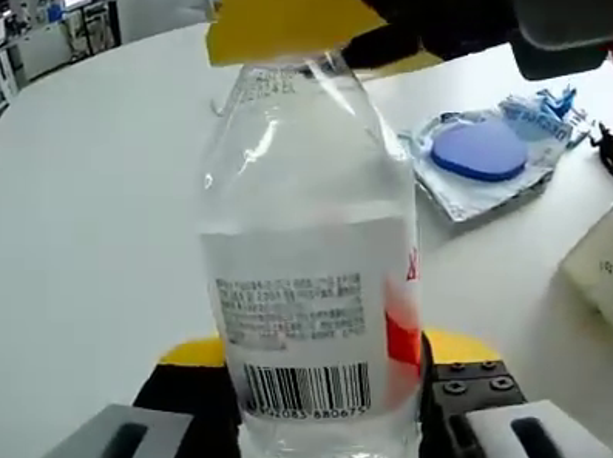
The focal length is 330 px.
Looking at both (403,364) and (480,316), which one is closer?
(403,364)

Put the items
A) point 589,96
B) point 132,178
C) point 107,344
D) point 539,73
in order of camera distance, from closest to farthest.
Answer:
point 539,73, point 107,344, point 132,178, point 589,96

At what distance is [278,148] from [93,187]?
0.907 feet

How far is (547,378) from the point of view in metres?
0.13

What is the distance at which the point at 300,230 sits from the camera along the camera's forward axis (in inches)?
2.61

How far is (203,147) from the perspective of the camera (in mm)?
292

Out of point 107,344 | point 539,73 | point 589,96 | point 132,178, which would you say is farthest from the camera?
point 589,96

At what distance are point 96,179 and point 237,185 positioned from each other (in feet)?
0.91

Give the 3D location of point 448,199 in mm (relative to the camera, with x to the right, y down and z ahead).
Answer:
(103, -20, 219)

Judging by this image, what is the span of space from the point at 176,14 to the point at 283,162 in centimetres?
158.7

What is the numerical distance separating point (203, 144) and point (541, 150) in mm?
338

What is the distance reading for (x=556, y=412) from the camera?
4.9 cm

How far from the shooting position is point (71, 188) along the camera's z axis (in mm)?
261

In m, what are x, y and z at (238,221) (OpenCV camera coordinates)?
(-0.015, -0.002, 0.070)

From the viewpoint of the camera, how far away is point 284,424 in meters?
0.08

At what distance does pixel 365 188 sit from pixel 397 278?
0.070 feet

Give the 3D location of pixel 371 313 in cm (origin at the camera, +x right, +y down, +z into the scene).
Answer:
(1.4, 1.9, 6.9)

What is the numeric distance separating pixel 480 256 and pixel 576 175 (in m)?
0.18

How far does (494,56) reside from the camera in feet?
1.62

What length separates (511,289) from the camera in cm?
17.6

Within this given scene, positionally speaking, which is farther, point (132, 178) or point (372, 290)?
point (132, 178)

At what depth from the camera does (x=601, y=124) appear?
0.28 metres
